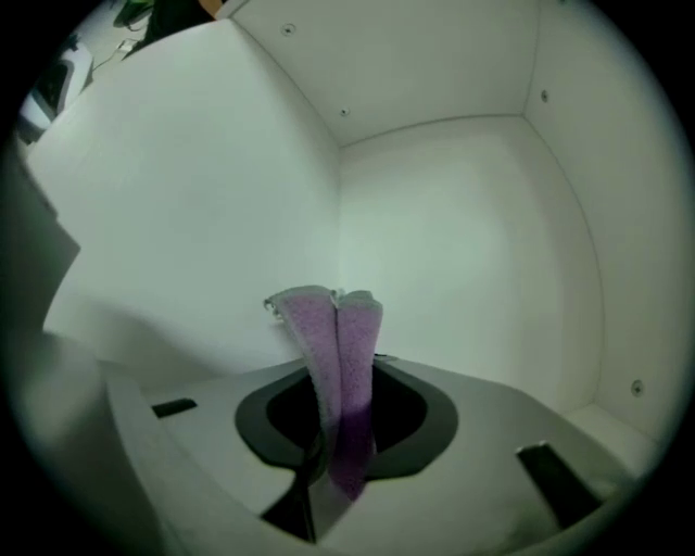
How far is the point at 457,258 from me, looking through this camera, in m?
Roughly 0.145 metres
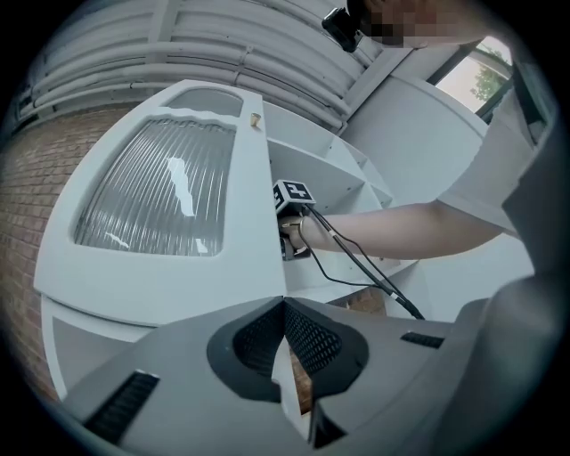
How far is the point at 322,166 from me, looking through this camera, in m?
Roughly 0.356 metres
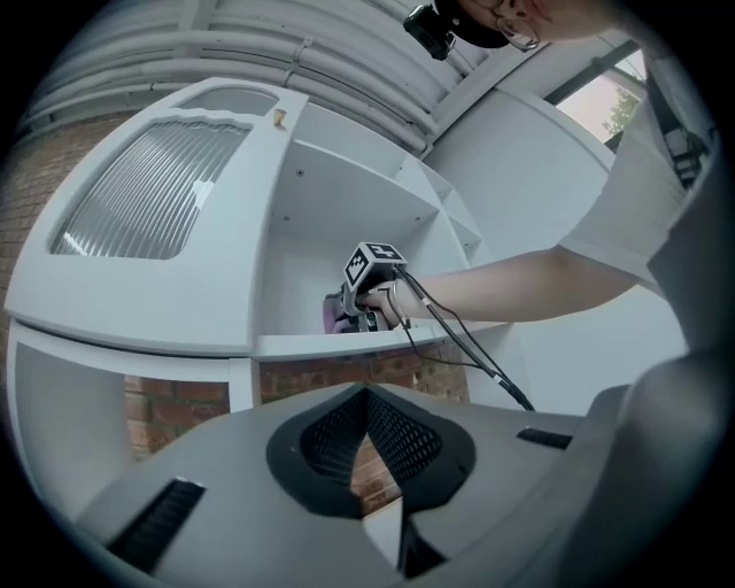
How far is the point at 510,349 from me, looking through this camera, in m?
Roughly 0.490 metres
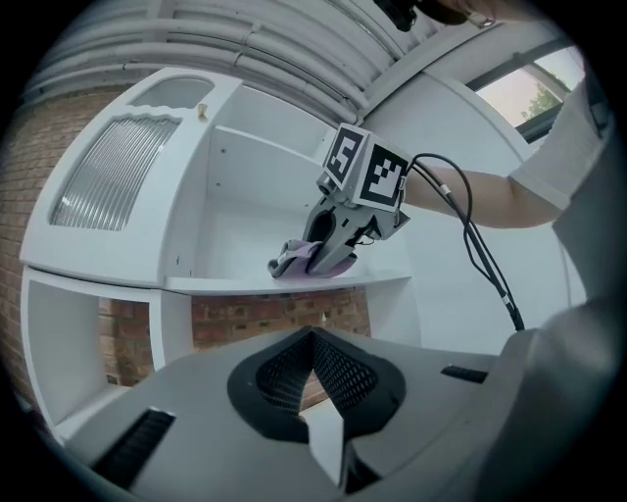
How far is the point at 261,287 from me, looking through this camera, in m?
Roughly 0.203 metres
